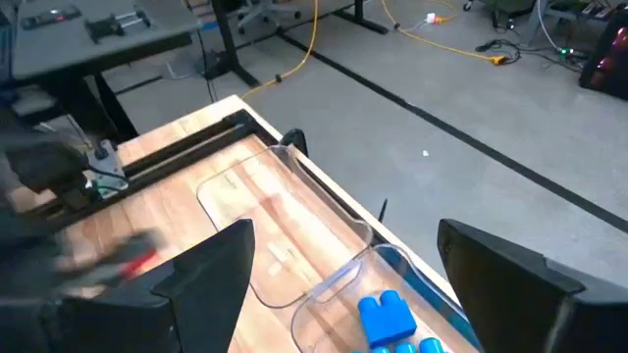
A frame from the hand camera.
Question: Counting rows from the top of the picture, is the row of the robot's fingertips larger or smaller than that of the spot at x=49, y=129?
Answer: The row number is larger for the robot's fingertips.

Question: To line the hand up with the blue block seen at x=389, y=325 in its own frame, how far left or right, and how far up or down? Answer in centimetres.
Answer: Move 7.6 centimeters to the right and 25.7 centimeters down.

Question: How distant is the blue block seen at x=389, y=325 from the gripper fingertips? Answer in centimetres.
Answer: Estimated at 34.2 centimeters.

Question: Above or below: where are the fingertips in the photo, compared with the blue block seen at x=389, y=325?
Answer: In the photo, the fingertips are above the blue block seen at x=389, y=325.

